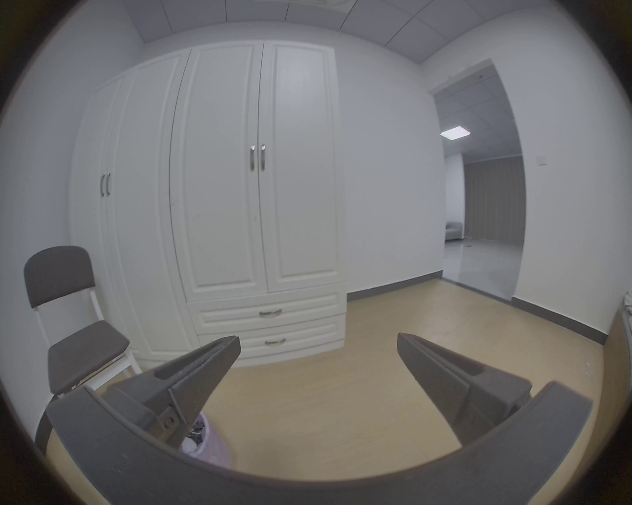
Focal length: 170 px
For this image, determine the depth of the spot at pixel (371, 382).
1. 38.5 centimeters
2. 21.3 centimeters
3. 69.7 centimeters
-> 3
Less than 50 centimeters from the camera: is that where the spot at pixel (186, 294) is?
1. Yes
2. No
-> 2
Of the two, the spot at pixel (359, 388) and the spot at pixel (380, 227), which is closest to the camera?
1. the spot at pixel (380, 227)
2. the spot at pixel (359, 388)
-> 2
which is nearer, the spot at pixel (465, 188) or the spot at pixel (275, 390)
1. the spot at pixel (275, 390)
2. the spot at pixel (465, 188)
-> 1
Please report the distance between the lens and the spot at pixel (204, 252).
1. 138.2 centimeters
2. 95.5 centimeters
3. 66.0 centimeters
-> 3
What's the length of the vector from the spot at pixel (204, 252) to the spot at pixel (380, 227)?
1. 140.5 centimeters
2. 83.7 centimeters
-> 1
